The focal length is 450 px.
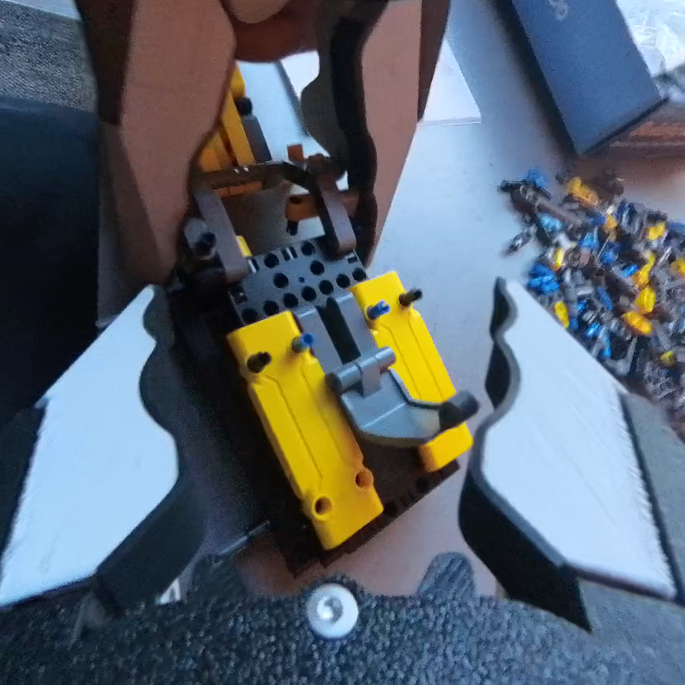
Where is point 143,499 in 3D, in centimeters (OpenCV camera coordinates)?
(-3.0, 2.3, 6.8)

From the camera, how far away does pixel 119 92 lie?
0.105m

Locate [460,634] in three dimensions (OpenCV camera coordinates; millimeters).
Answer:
(13, 32, 51)

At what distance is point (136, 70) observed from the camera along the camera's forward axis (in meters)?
0.105

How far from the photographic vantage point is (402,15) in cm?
13.6

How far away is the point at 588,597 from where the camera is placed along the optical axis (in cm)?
5.9

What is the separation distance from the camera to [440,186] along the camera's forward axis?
0.806ft

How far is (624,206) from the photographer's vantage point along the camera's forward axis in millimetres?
315

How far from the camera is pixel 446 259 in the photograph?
23.4cm

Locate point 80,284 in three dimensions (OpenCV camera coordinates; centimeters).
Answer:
(-14.1, -3.2, 23.8)

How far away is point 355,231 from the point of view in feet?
0.610

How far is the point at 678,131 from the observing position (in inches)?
11.87
